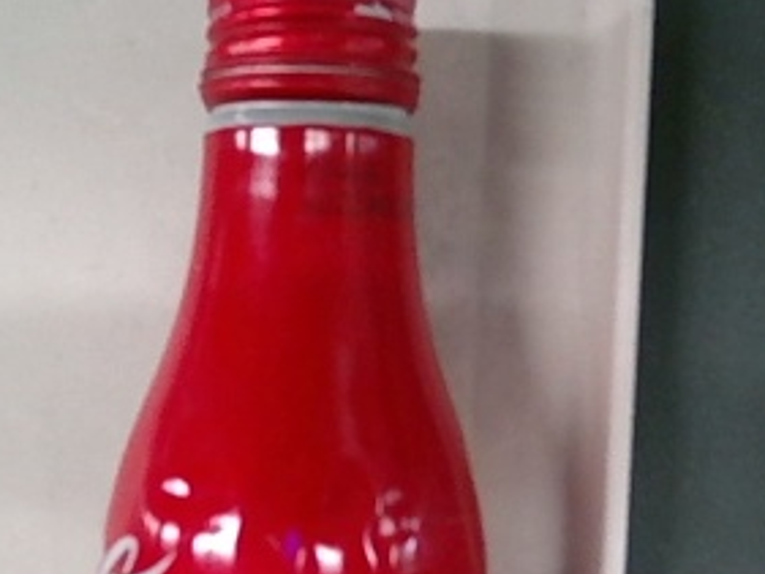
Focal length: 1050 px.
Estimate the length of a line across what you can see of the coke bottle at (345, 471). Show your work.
Physical span ≈ 4.8 cm
Edges: (121, 471), (469, 471)
Span in the image = 469 - 121 = 348 px
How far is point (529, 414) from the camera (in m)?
0.180
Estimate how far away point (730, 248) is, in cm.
17.4
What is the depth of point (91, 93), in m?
0.192
